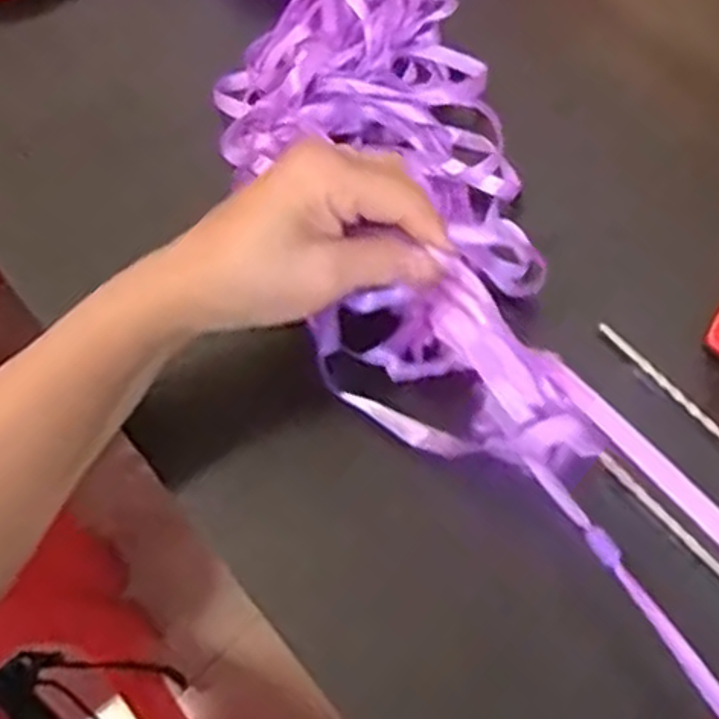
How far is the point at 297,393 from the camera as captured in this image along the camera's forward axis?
23.19 inches

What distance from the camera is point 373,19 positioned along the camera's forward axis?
1.712 feet

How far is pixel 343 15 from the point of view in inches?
21.15

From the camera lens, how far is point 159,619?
121.8 cm

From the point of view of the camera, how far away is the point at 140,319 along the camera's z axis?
1.294ft

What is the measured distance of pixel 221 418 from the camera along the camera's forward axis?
594mm

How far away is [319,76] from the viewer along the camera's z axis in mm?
495

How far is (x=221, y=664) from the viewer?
4.017ft

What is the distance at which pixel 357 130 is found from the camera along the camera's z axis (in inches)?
19.89
